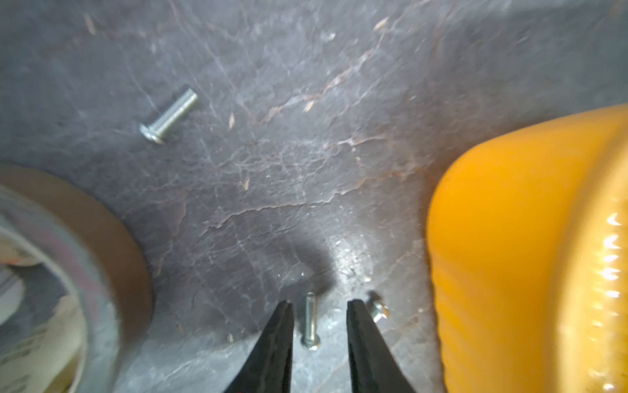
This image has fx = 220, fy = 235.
In the pointing direction, the distance still to close between the jaws and the thin grey screw at pixel column 153, row 131 is 2 centimetres.
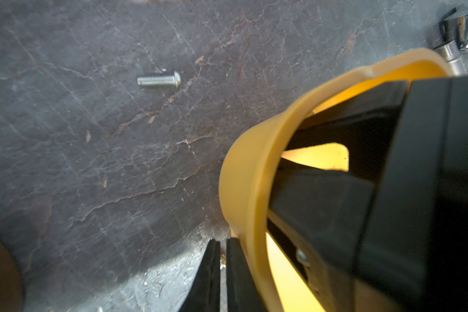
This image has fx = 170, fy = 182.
In the pointing direction, the distance still to close between the jaws and the thin grey screw at pixel column 149, row 80 is 5 centimetres.
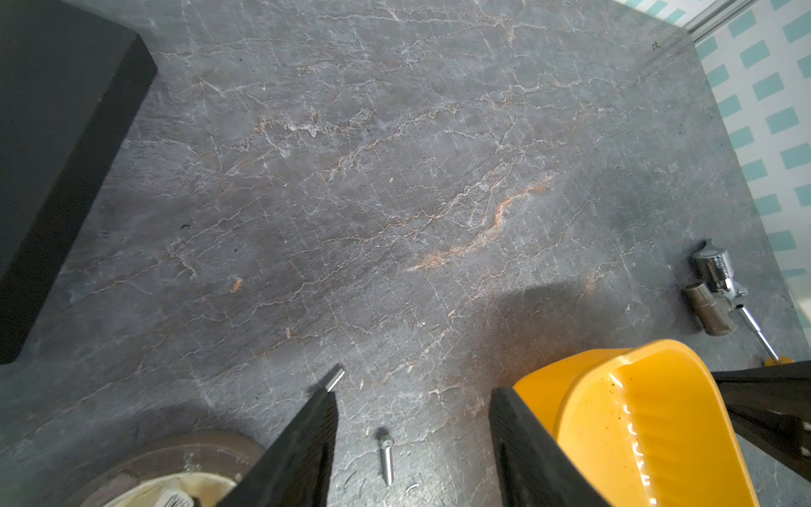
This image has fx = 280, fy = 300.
In the pointing direction, the distance still to close between the jaws and the screw at pixel column 387, row 440 is 4 centimetres.
